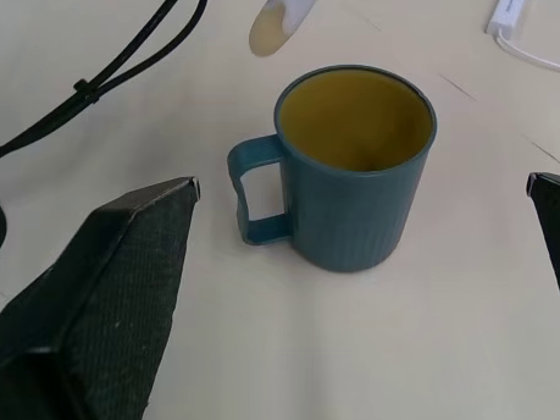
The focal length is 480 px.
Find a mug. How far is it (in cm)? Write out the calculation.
Position in the image: (356, 127)
Opposite edges: (296, 249), (359, 66)
Size in pixels = sqrt((359 - 296)**2 + (249 - 66)**2) = 194 px
Real size ~ 11.2 cm
Depth = focal length * real size / size in pixels = 480 * 11.2 / 194 = 27.7 cm
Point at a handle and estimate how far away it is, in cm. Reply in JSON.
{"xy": [259, 152], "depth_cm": 23.5}
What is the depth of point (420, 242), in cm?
30.0
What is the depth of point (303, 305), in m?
0.27
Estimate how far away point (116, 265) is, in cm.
6.7
